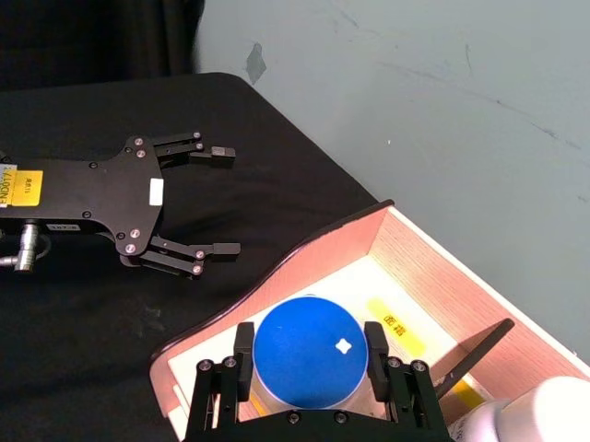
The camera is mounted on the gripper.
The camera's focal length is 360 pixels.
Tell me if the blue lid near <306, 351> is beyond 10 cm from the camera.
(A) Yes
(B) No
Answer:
(A)
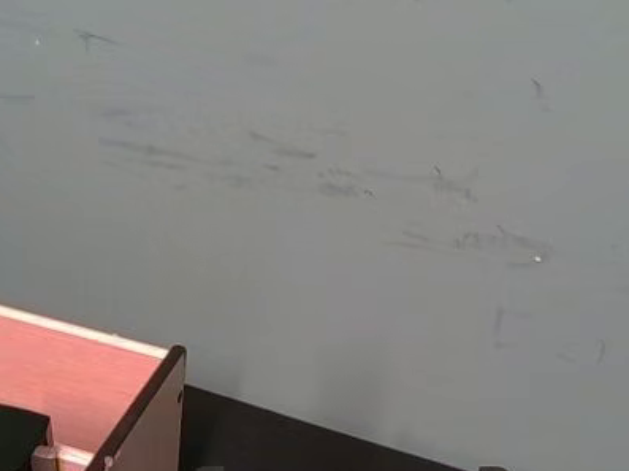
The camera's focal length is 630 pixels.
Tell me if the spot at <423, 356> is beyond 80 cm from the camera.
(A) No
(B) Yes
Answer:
(A)
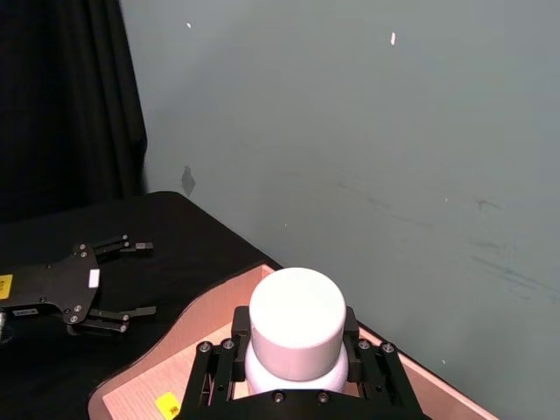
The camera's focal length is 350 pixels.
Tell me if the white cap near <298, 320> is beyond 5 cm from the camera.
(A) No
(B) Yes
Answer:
(B)
